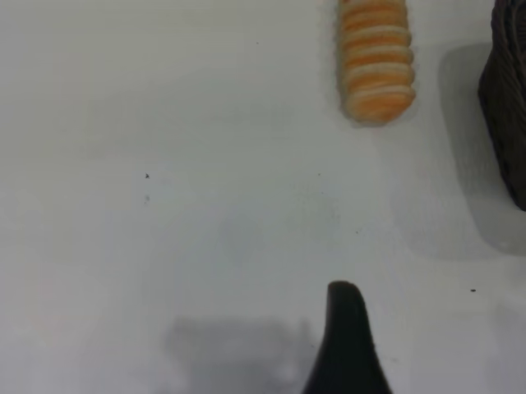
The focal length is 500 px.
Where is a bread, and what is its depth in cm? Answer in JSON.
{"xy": [377, 61], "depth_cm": 43.2}
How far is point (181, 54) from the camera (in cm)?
47.6
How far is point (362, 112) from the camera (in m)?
0.44
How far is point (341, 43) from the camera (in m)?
0.46
